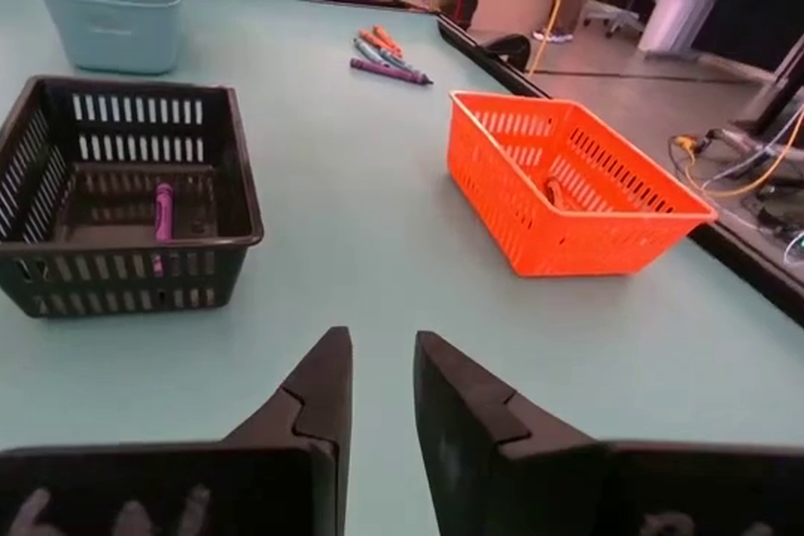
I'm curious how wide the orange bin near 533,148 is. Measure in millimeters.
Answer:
around 157 mm
